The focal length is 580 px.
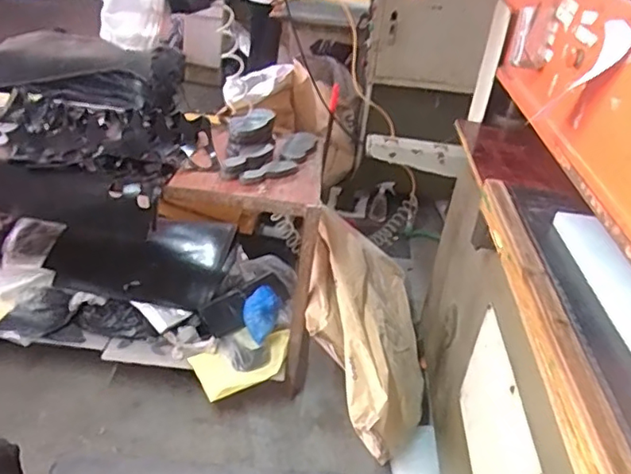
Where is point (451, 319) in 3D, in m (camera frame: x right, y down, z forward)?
(0.383, 0.231, 1.629)

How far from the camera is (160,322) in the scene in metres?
1.845

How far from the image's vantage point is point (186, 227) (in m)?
2.141

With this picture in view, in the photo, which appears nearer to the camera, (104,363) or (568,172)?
(568,172)

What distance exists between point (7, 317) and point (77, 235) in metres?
0.327

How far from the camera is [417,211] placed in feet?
9.441

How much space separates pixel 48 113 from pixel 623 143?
166.1 cm

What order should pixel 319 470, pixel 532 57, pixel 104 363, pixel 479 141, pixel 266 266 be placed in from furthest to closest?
pixel 266 266 → pixel 104 363 → pixel 319 470 → pixel 479 141 → pixel 532 57

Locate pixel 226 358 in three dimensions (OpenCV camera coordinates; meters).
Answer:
(-0.273, 0.370, 1.771)

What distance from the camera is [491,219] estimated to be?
1.103 meters

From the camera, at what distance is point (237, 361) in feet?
5.757

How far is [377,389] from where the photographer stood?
1.508 metres

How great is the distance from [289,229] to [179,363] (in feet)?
2.621

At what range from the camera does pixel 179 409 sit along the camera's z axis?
1795mm

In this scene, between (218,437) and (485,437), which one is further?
(218,437)

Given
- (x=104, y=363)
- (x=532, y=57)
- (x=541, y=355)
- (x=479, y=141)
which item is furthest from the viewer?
(x=104, y=363)

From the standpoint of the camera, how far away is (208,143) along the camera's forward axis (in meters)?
1.846

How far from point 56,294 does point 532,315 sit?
1535 mm

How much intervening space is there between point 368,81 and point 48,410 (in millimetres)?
1744

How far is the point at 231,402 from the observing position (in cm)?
181.6

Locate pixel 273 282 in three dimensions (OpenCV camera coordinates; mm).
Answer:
(-149, 164, 2079)

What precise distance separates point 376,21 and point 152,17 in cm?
106.5

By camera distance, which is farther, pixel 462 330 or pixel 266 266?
pixel 266 266
